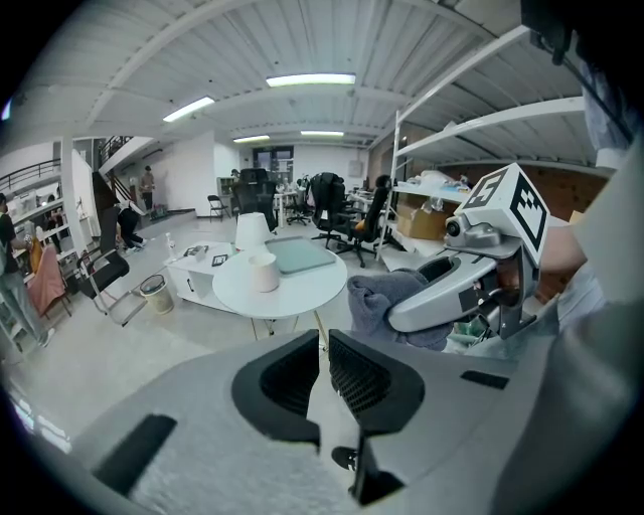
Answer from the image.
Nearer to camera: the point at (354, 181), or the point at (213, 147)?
Pretty sure it's the point at (213, 147).
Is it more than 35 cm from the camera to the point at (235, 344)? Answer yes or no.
yes
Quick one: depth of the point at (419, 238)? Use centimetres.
Approximately 113 cm.
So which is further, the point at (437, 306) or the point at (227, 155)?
the point at (227, 155)
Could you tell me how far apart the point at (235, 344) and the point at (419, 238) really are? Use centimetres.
Approximately 158 cm.
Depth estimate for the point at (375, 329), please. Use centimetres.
Roughly 13 cm from the viewpoint.
